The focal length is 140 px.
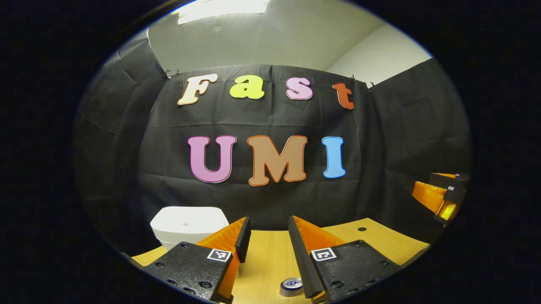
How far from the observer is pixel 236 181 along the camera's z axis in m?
0.691

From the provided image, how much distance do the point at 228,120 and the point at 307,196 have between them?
67.6cm

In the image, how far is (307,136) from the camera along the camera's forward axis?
2.426 feet

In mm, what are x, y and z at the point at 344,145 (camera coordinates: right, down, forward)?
(455, -54, 734)

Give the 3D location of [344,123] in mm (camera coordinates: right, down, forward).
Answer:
(477, -215, 751)

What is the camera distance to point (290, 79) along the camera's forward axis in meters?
0.790

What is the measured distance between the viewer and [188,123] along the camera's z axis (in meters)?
0.705

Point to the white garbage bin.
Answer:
(186, 226)

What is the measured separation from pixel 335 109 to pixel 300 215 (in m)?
0.789

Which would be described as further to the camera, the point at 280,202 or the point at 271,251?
the point at 280,202

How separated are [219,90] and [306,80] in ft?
1.993

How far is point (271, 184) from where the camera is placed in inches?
27.79

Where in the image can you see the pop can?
(291,285)

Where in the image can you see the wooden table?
(270, 257)

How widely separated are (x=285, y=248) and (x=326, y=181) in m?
0.473

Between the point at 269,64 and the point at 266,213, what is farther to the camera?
the point at 269,64

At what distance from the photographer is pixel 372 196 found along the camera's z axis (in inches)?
26.49

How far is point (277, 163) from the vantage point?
0.708 meters

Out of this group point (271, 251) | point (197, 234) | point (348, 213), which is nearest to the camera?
point (197, 234)

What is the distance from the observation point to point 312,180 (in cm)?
71.7
